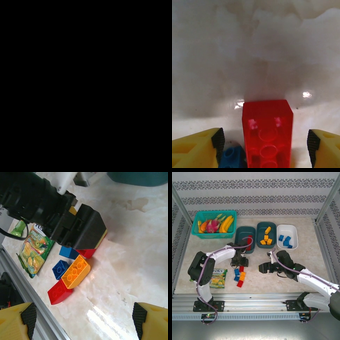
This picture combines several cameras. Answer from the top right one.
vertical error from the gripper axis to the red brick at <267, 118>, wrist view: 1.7 cm up.
the red brick at <267, 118> observed depth: 8.3 cm.
